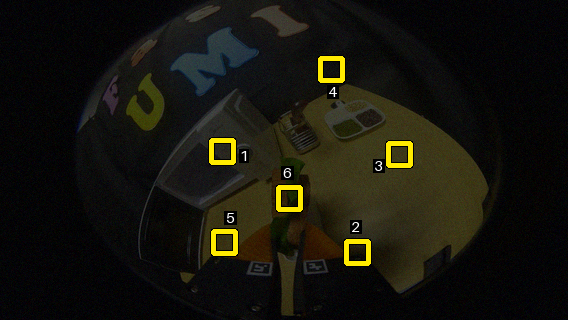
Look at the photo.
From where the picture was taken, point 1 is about 302 mm away.
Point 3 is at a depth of 219 mm.
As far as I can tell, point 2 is 165 mm from the camera.
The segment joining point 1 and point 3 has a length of 387 mm.
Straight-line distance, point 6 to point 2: 180 mm.
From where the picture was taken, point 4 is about 469 mm away.
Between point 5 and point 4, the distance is 858 mm.
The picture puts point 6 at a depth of 121 mm.
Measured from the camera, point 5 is 344 mm away.
